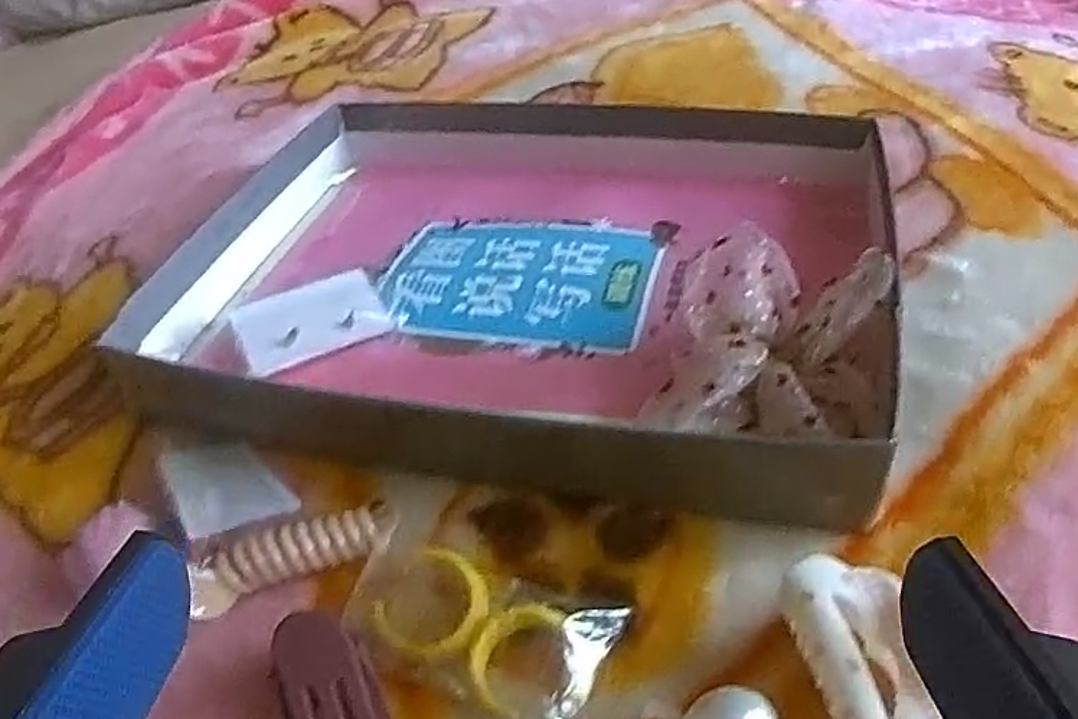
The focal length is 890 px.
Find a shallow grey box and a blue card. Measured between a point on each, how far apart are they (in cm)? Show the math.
Shallow grey box: pixel (493, 448), depth ≈ 28.8 cm
Blue card: pixel (525, 293), depth ≈ 38.7 cm
Offset in the image plane ≈ 5.3 cm
Depth offset = 38.7 − 28.8 = 9.9 cm
Distance = √(offset in the image plane² + depth offset²) = √(5.3² + 9.9²) = 11.2 cm
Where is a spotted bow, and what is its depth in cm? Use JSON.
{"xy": [770, 347], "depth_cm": 31.6}
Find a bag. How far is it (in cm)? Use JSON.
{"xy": [482, 628], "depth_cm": 25.3}
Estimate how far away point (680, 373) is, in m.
0.304
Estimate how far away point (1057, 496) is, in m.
0.260
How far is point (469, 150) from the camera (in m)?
0.488
